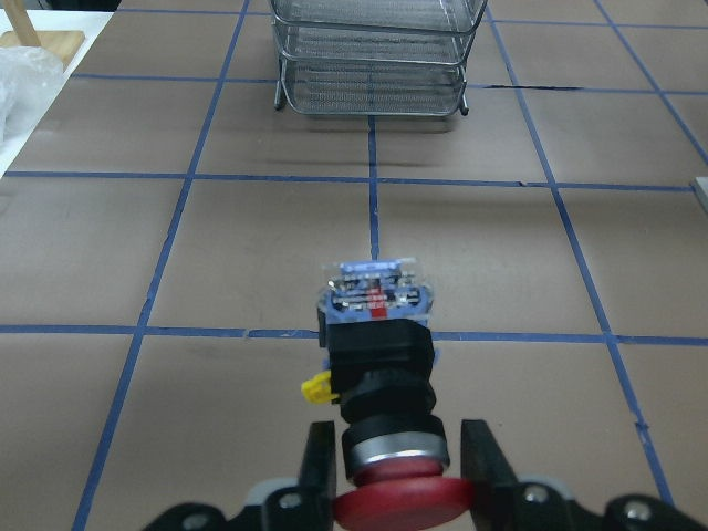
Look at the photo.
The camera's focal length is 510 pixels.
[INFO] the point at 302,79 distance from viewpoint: 802 millimeters
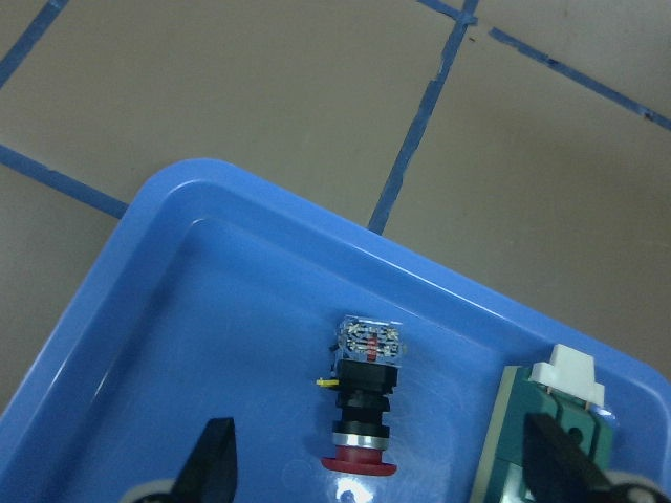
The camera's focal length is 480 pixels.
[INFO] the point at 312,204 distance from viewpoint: 264 millimeters
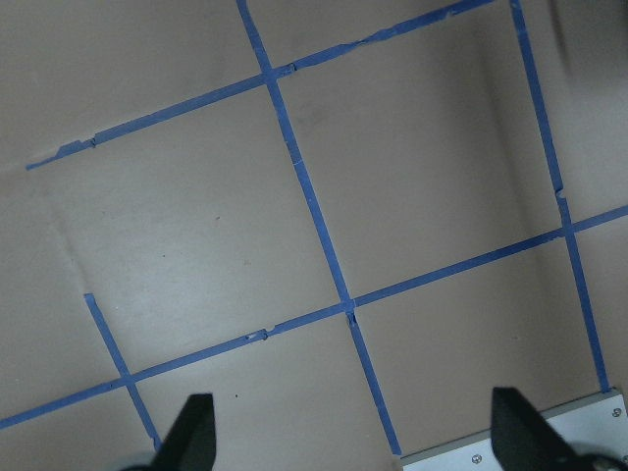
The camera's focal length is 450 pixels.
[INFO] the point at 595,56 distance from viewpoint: 431 millimeters
